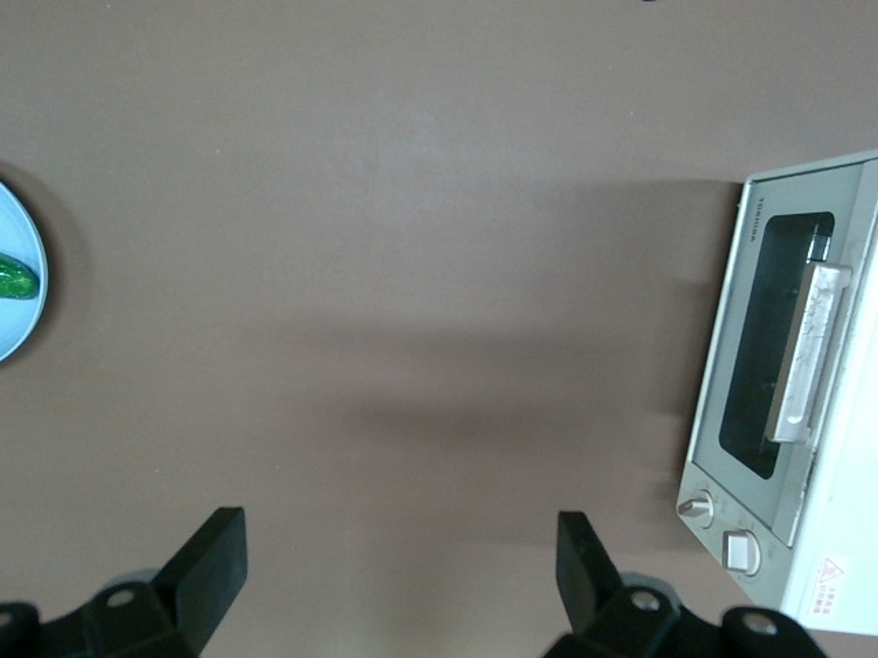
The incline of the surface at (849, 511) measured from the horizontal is 0 degrees.
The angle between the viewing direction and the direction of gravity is 10 degrees.
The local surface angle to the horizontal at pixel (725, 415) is 86 degrees.
